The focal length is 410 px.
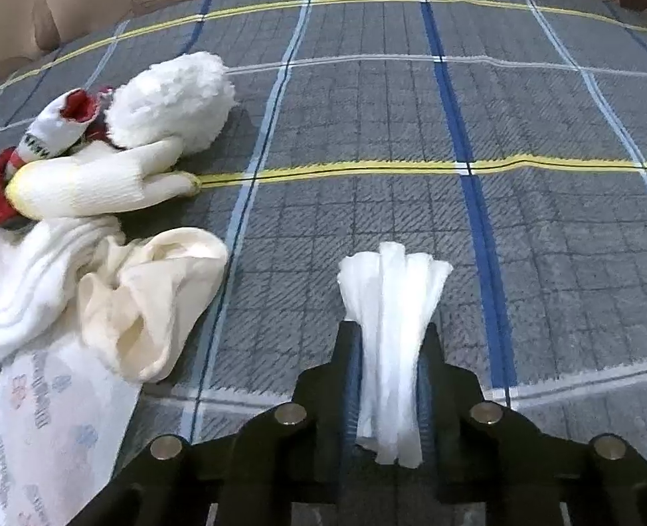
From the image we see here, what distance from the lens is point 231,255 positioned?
17.2cm

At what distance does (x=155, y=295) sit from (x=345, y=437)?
0.09 meters

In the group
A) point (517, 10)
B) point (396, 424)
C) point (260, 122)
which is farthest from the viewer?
point (517, 10)

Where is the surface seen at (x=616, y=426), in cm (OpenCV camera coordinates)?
(9.5, 5.8, 10.3)

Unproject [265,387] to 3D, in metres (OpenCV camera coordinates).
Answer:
(-0.021, 0.043, 0.136)

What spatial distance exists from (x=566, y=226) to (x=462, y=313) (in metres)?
0.07

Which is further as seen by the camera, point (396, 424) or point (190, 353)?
point (190, 353)

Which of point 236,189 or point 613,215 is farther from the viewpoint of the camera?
point 236,189

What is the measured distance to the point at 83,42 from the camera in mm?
366

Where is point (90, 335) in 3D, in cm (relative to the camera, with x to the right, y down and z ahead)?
(-7.9, 2.5, 12.1)

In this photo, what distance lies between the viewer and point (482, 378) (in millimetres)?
125

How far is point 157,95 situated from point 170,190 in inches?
1.84

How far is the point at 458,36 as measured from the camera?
25.9cm

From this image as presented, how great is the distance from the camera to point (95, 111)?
0.17 meters

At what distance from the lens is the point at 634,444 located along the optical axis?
0.10m

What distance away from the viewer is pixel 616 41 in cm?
24.8

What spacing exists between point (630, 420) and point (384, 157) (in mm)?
158

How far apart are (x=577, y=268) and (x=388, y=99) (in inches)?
5.58

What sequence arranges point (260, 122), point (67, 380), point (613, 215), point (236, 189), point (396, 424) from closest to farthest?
point (396, 424) → point (67, 380) → point (613, 215) → point (236, 189) → point (260, 122)

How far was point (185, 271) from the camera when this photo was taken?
145 mm

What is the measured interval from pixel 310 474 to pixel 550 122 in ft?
0.70

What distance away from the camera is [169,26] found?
334 millimetres

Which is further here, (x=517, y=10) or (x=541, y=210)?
(x=517, y=10)
